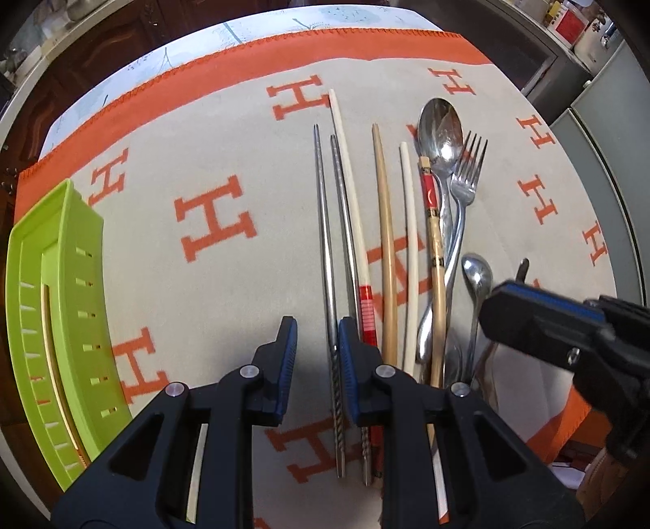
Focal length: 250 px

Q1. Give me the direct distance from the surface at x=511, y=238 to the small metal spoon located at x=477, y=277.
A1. Around 5.2 centimeters

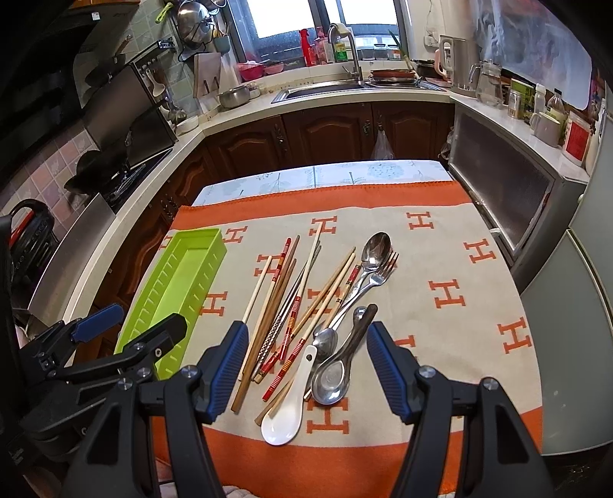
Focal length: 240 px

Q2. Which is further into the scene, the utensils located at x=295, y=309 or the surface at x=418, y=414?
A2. The utensils located at x=295, y=309

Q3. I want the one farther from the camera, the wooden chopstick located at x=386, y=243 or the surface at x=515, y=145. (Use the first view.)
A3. The surface at x=515, y=145

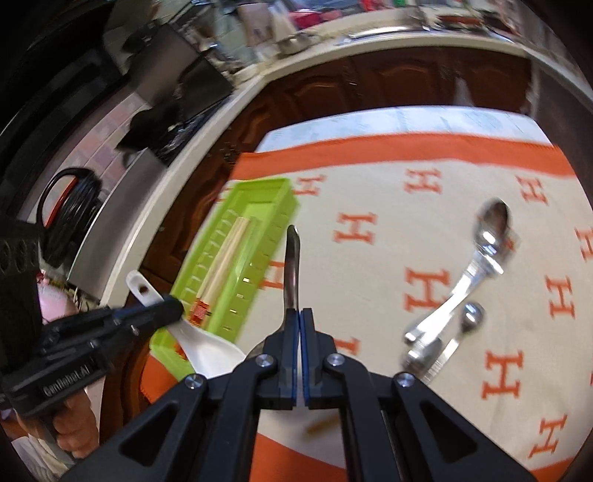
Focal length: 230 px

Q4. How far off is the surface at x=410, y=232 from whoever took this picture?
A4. Around 23.0 centimeters

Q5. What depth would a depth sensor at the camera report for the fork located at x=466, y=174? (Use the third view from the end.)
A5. Around 15.1 centimeters

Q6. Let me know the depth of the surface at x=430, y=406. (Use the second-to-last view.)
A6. Around 6.1 centimeters

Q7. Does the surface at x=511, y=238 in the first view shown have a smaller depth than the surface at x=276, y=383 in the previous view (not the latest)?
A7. Yes

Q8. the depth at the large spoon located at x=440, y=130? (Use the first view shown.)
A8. Around 14.5 centimeters

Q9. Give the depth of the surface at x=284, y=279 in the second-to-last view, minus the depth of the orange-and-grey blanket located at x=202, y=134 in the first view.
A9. 19.0 centimeters

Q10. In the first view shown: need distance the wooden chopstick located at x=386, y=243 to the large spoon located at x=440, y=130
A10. Around 9.4 centimeters

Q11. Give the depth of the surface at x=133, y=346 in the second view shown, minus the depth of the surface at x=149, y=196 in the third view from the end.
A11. -4.6 centimeters

